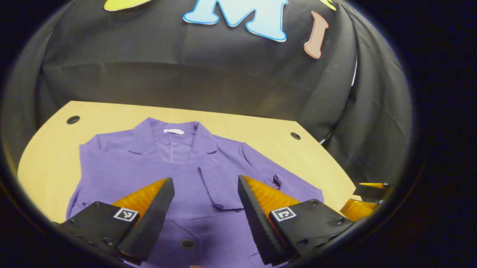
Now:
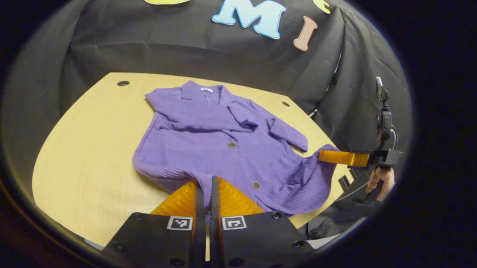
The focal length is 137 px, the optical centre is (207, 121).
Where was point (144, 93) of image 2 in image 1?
[87, 137]
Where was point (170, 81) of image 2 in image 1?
[131, 114]
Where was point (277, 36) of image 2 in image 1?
[282, 38]
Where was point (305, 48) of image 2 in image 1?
[317, 55]
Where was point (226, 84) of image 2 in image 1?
[210, 115]
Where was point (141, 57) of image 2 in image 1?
[100, 81]
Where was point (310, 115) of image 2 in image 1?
[322, 142]
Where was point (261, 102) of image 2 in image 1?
[261, 141]
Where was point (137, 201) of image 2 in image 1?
out of view
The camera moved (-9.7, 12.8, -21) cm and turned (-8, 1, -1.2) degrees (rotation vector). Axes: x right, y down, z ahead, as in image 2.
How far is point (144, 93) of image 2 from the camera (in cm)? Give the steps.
Same point in image 1: (87, 137)
Lens distortion: too large to triangulate
Depth ≈ 48.5 cm
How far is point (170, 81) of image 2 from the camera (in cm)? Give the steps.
Same point in image 1: (131, 114)
Lens distortion: too large to triangulate
Depth ≈ 61.8 cm
